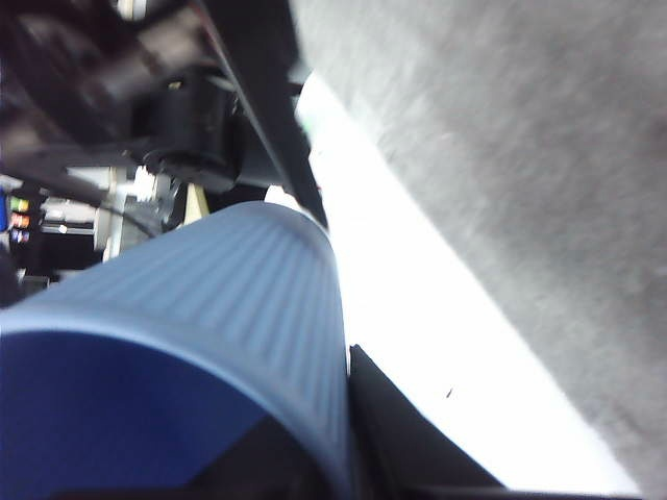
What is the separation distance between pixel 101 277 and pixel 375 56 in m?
0.286

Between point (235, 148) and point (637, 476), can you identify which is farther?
point (235, 148)

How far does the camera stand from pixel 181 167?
0.361m

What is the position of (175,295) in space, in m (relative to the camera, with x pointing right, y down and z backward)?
(-0.026, 0.007, -0.075)

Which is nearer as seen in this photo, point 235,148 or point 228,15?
point 228,15

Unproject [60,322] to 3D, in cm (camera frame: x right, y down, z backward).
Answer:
(-3.7, 1.0, -6.3)

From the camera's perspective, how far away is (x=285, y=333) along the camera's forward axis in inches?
3.24

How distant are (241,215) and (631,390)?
0.150 m

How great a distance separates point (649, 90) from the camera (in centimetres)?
16.7

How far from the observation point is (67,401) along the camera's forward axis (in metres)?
0.110

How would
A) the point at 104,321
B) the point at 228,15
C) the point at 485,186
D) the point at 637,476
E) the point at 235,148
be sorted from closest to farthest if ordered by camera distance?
the point at 104,321, the point at 228,15, the point at 637,476, the point at 485,186, the point at 235,148

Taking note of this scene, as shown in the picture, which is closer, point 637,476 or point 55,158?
point 637,476

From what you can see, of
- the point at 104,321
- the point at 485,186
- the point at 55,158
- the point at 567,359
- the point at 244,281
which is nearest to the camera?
the point at 104,321

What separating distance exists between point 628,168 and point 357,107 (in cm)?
20.4

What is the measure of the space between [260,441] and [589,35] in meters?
0.195

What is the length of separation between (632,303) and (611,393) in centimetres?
3.4

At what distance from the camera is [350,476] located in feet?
0.258

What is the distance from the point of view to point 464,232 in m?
0.243

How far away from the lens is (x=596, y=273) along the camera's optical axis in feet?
0.596

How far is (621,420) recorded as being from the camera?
0.171 metres

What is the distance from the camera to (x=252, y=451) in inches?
2.97

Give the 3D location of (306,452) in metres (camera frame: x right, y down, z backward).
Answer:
(-0.006, 0.033, -0.076)

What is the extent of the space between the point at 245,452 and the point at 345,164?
0.293 meters
